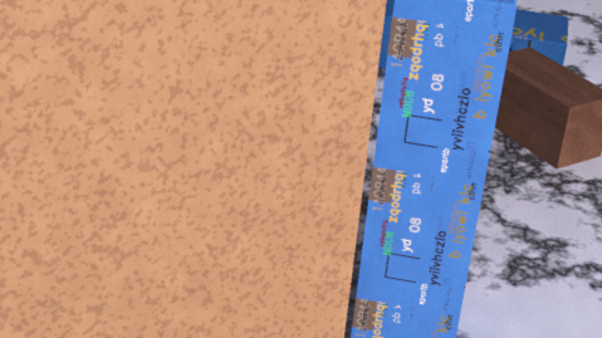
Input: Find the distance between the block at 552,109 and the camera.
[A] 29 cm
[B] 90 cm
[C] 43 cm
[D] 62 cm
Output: [D]
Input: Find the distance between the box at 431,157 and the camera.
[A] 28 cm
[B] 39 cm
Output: [B]
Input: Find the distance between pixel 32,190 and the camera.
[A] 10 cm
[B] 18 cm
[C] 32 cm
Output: [C]
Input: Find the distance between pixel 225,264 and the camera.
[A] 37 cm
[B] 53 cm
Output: [A]
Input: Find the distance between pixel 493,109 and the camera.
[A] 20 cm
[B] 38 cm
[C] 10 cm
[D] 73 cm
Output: [B]
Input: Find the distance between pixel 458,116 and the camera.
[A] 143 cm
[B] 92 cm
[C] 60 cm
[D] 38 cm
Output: [D]
